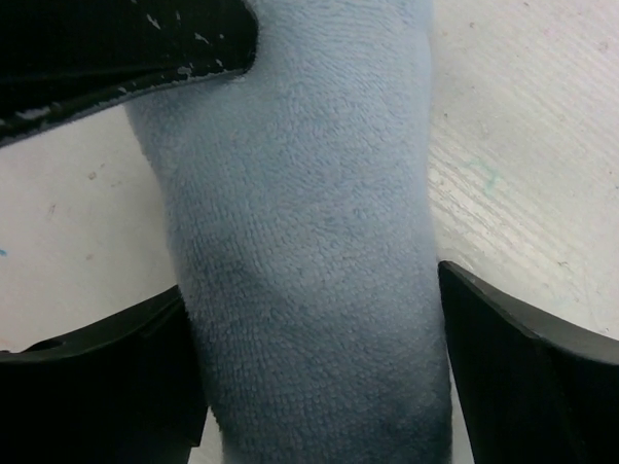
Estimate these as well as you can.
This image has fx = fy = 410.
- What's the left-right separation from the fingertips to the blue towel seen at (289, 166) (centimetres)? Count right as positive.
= -1
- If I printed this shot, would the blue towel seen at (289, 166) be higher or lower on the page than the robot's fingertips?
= higher
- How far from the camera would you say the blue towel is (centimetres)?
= 9
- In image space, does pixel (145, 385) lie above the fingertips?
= no
